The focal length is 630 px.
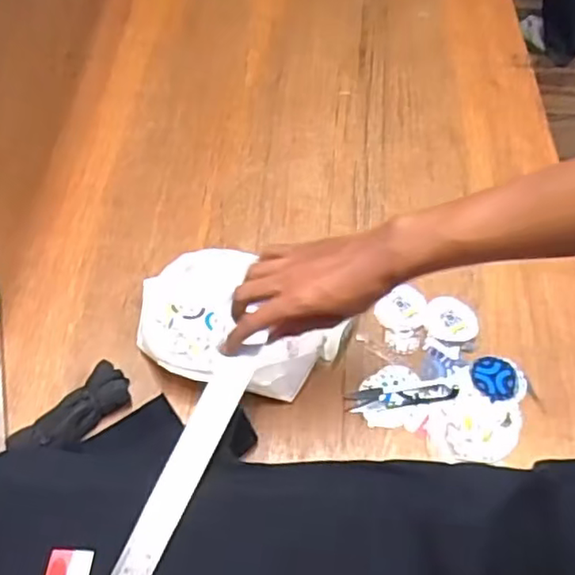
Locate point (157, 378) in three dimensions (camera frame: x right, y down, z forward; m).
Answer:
(-0.140, 0.098, 0.681)

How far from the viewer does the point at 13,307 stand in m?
0.725

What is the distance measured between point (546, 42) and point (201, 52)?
64.95 inches

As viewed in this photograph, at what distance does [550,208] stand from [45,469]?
0.463 metres

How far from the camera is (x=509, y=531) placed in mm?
529

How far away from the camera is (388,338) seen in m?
0.715

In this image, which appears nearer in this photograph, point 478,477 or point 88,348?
point 478,477

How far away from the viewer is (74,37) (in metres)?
0.998

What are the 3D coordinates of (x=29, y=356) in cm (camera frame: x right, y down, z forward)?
(-28.3, 7.6, 69.7)

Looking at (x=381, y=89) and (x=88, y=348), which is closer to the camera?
(x=88, y=348)

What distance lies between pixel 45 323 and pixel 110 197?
192 millimetres

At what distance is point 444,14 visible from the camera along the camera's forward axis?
1.052 metres

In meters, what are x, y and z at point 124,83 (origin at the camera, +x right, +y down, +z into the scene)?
(-0.246, -0.308, 0.942)

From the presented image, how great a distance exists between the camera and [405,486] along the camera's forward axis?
53.1cm

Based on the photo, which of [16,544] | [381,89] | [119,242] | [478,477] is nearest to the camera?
[16,544]

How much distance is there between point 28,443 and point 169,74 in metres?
0.579

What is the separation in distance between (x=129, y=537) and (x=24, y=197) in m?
0.499

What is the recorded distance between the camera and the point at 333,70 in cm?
95.5

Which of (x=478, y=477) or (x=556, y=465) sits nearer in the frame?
(x=478, y=477)

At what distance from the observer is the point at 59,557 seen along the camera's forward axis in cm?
49.4

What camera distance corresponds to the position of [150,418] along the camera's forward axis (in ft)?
2.154

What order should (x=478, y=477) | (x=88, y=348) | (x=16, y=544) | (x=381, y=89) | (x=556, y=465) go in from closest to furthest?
(x=16, y=544) → (x=478, y=477) → (x=556, y=465) → (x=88, y=348) → (x=381, y=89)

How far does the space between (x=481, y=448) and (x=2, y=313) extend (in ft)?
1.766
